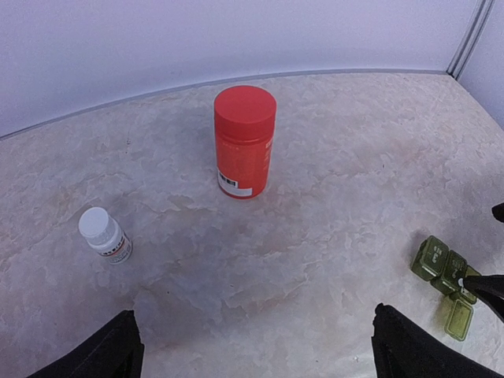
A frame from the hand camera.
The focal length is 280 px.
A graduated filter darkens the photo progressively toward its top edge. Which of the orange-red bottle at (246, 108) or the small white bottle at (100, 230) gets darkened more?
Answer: the orange-red bottle
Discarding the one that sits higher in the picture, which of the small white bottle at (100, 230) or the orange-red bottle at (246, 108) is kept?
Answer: the small white bottle
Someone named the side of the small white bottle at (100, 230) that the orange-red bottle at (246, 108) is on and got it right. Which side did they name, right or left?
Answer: right
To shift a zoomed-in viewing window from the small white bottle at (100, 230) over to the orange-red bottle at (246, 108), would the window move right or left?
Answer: right
